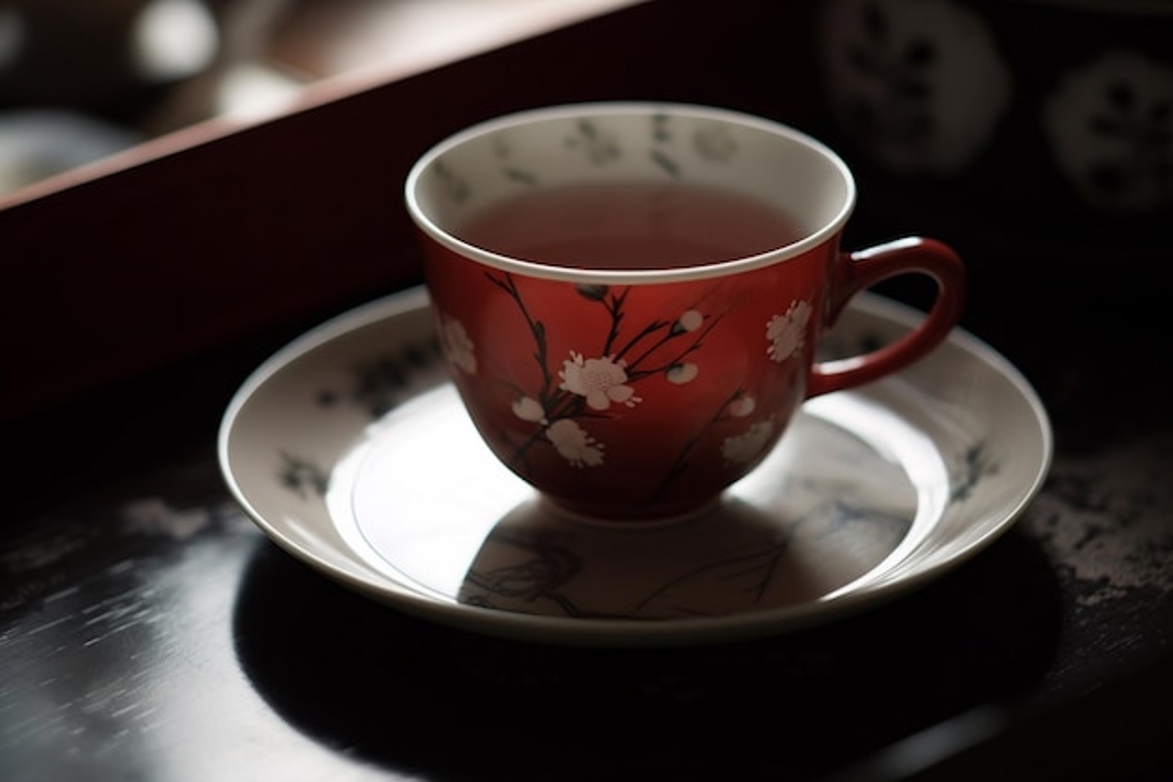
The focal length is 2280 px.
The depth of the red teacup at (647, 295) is 39 centimetres.
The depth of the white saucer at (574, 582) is 41 centimetres.
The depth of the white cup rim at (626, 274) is 39 centimetres.
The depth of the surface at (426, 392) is 47 centimetres.
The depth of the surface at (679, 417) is 40 centimetres.
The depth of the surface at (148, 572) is 42 centimetres.
